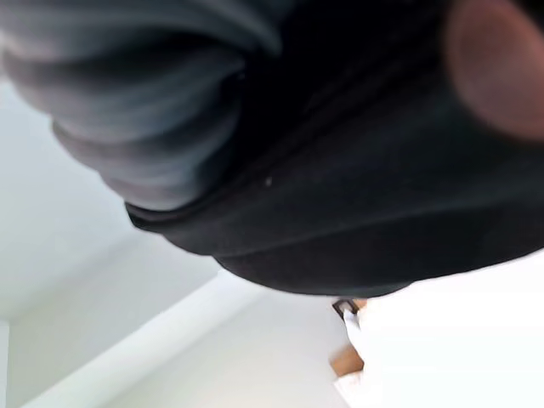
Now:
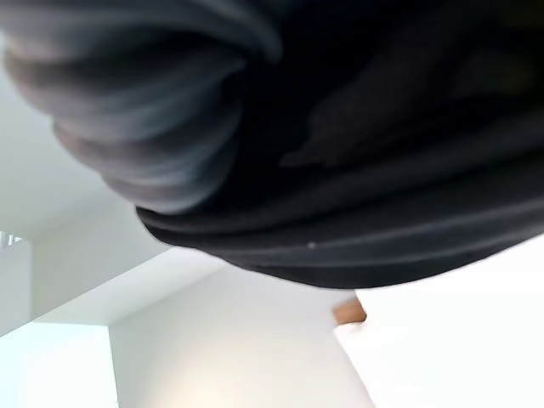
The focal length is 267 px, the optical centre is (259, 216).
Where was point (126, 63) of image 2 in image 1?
on the gripper
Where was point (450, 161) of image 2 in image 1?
on the gripper
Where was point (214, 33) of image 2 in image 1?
on the gripper
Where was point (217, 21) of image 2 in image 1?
on the gripper
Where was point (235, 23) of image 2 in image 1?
on the gripper
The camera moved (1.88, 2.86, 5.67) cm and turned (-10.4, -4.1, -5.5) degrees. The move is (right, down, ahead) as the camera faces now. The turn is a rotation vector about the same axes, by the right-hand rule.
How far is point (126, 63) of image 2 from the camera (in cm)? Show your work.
Same point in image 1: it moves with the camera, so can't triangulate
Depth ≈ 5.9 cm
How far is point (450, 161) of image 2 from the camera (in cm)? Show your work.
Same point in image 1: it moves with the camera, so can't triangulate
Depth ≈ 6.4 cm
